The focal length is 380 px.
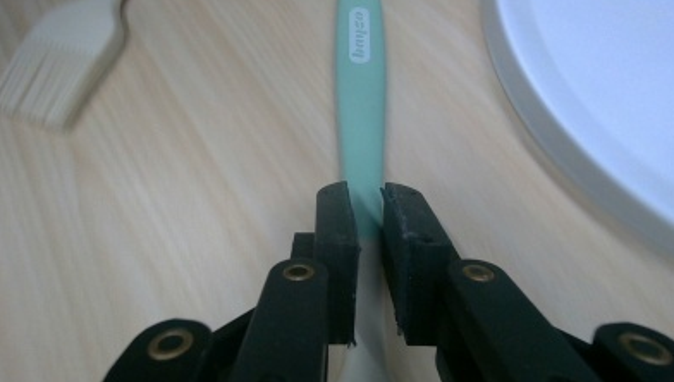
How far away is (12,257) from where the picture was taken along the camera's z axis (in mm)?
115

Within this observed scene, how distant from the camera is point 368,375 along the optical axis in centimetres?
10.1

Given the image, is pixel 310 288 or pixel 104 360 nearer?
pixel 310 288

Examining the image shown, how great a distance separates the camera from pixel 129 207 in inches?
4.69

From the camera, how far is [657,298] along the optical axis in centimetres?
10.5

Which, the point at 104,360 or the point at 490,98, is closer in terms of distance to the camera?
the point at 104,360

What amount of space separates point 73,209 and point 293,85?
84mm

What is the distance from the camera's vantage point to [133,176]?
123 mm

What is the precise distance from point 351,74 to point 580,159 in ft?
0.246

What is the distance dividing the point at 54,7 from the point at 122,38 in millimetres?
38

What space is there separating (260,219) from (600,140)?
0.343 feet

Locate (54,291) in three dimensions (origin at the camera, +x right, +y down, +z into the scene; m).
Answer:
(-0.085, 0.030, 0.111)

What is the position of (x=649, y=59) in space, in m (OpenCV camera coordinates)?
(0.100, -0.042, 0.120)

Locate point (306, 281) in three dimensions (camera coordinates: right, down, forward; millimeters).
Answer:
(-5, 16, 65)

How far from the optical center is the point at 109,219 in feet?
0.387

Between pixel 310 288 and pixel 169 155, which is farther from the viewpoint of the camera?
pixel 169 155

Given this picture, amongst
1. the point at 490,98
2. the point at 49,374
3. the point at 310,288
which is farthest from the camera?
the point at 490,98

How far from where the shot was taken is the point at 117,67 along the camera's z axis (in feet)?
0.454

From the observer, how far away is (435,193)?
118mm

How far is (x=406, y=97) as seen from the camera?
0.130 m

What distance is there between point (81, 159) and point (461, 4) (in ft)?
0.489

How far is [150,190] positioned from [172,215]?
0.041 feet

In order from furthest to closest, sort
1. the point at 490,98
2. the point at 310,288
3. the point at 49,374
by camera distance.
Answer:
the point at 490,98 > the point at 49,374 > the point at 310,288
